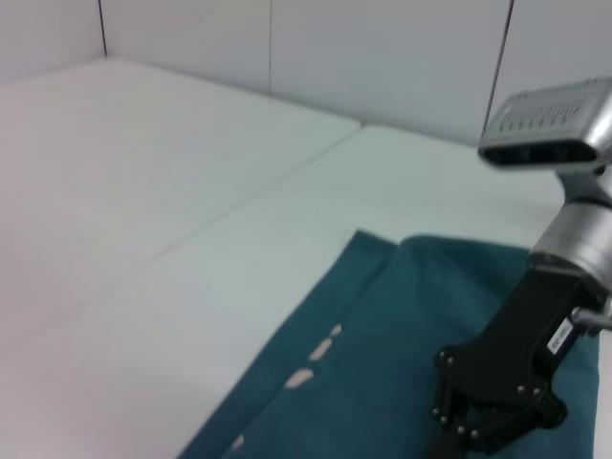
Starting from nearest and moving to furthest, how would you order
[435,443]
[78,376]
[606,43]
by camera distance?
[435,443] < [78,376] < [606,43]

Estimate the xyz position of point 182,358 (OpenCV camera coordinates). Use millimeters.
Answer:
(-93, 99, 462)

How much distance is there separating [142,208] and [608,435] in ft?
1.653

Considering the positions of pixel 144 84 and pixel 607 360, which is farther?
pixel 144 84

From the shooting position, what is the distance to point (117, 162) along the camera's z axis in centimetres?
78.0

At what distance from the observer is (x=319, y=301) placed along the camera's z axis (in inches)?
20.49

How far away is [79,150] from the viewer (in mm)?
806

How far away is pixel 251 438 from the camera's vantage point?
1.206ft

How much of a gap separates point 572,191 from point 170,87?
0.809 meters

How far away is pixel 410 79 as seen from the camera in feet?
2.949

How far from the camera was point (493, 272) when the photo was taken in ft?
1.744

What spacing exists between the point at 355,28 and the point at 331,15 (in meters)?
0.045

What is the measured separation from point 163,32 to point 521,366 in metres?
0.969

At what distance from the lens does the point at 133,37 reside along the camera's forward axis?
1.151 meters

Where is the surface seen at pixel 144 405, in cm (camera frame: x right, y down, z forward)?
(-11.0, 12.4, 41.9)

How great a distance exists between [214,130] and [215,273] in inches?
15.29

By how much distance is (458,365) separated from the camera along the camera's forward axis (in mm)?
370

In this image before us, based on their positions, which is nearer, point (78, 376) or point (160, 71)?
point (78, 376)

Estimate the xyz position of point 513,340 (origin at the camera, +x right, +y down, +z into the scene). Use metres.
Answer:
(0.132, 0.067, 0.363)

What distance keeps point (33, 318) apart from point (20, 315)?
0.047 ft

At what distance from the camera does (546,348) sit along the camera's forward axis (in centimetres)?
35.7

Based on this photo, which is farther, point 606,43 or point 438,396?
point 606,43

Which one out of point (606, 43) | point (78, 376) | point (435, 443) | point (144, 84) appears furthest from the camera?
point (144, 84)
